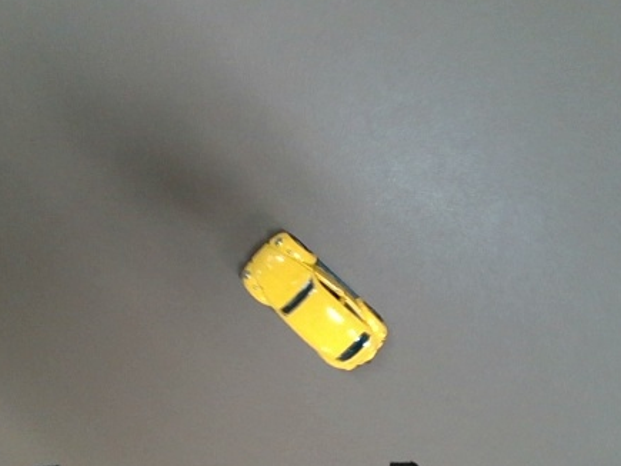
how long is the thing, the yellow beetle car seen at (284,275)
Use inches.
close to 4.1 in

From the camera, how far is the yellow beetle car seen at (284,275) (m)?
Roughly 0.357 m from the viewpoint.

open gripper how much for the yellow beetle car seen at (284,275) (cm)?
Approximately 4.4 cm.

